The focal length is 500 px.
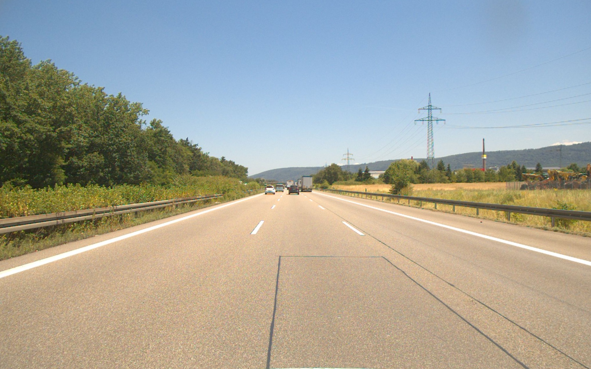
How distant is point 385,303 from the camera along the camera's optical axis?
6597 millimetres

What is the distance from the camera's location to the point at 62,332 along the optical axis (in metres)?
5.26

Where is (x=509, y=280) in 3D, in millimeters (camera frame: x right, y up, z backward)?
(3566, -1522, -8365)

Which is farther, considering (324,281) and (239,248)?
(239,248)

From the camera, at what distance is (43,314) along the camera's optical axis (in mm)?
5993

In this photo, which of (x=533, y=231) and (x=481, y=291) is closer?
(x=481, y=291)

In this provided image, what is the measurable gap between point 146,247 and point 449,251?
7350mm

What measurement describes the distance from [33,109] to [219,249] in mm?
58577

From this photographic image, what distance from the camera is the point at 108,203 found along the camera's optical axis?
679 inches

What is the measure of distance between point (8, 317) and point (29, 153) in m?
65.6

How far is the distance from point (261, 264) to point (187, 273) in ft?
5.81

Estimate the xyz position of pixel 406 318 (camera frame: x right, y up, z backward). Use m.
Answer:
(1.30, -1.50, -5.87)

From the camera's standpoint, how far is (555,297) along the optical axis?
7.06 meters

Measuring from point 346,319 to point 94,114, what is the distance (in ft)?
268

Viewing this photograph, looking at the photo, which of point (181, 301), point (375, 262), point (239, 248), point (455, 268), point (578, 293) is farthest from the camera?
point (239, 248)

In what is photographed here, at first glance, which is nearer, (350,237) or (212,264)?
(212,264)

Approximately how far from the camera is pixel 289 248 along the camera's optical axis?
1232 centimetres

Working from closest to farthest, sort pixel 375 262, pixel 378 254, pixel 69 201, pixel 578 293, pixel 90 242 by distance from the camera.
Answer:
pixel 578 293 → pixel 375 262 → pixel 378 254 → pixel 90 242 → pixel 69 201

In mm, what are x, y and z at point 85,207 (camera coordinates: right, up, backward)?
(-6683, -699, -16105)

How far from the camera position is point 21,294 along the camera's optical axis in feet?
23.2

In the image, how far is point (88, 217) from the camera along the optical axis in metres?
15.5

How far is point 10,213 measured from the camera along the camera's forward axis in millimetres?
12207

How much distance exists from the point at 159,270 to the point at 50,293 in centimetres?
235
